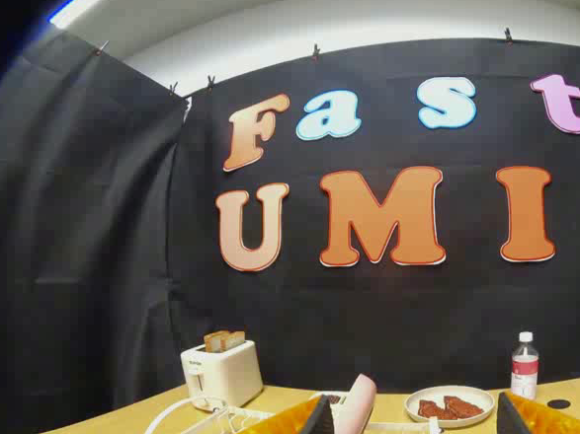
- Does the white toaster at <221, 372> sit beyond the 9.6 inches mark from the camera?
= yes
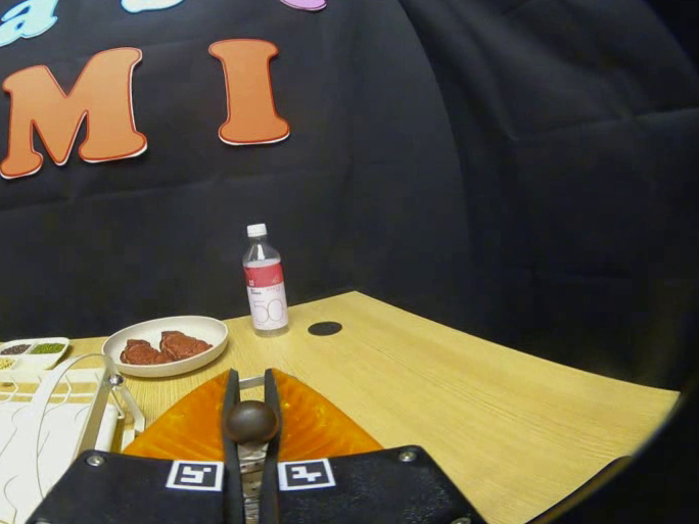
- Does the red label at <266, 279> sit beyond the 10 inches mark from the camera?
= yes
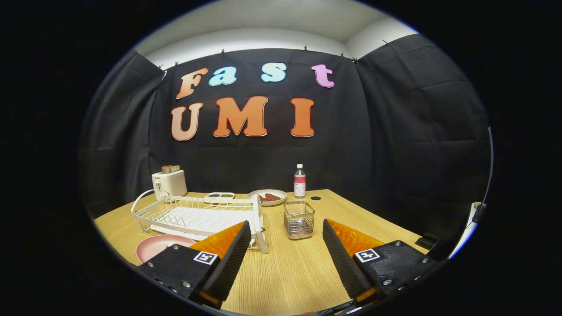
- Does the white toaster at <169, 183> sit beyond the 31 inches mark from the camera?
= no
